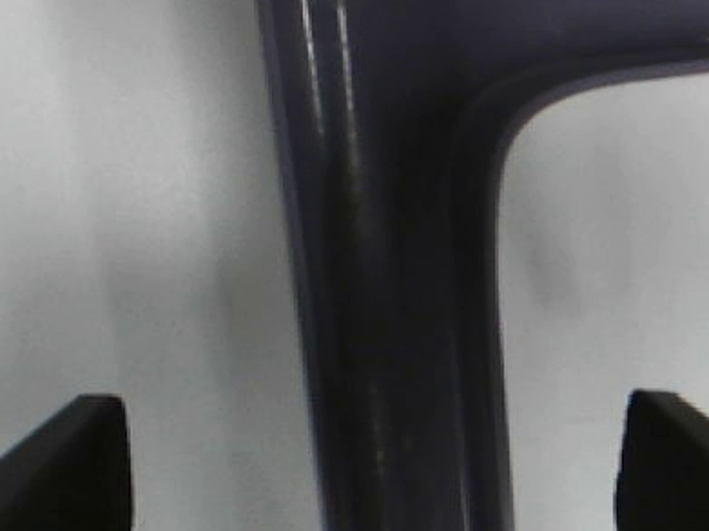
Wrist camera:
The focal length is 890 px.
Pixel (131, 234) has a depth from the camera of 5.7 in.
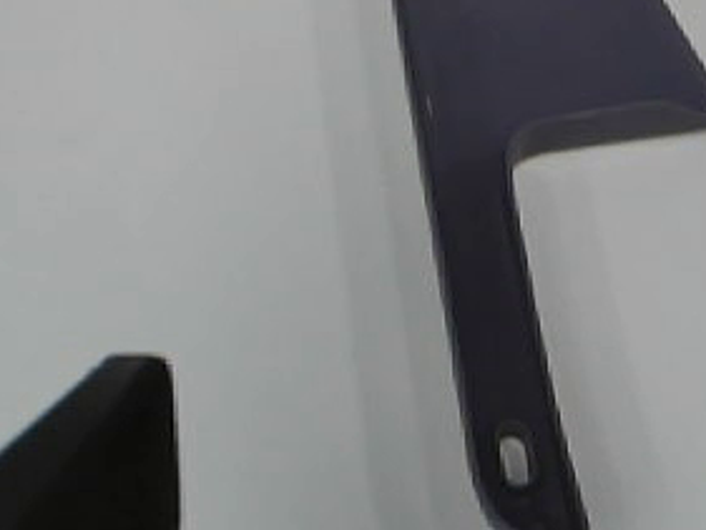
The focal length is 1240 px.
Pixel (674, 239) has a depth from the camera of 16.7 in.
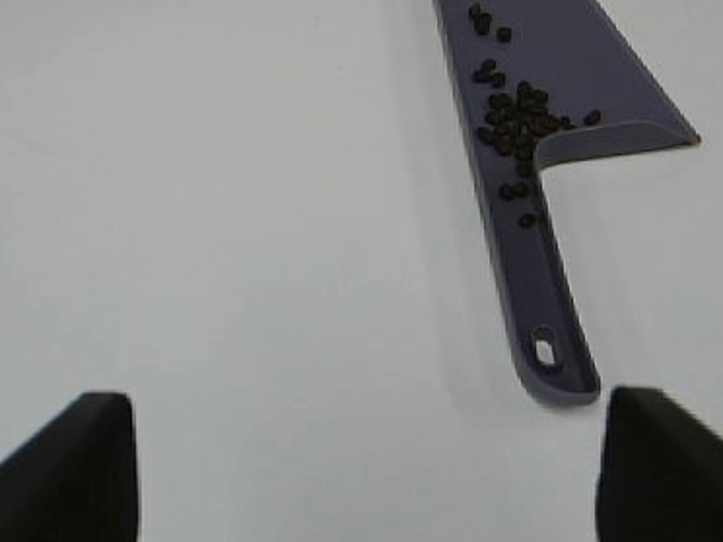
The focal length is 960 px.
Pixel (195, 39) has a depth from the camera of 22.7 in.
